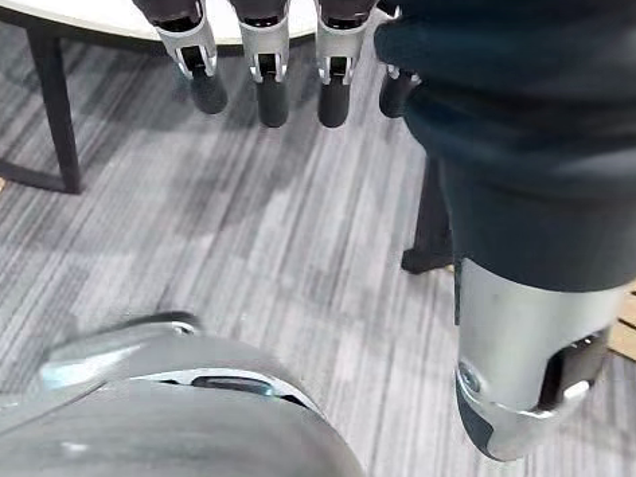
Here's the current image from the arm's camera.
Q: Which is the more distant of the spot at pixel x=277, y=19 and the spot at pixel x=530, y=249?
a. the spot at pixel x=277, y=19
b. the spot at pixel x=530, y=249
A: a
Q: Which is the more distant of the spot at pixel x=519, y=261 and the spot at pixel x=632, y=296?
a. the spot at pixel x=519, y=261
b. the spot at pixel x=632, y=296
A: b
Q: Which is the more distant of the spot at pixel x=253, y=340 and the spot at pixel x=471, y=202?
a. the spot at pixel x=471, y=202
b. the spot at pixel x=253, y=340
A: b
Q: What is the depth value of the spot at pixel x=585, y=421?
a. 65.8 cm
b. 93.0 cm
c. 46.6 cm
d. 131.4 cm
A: a
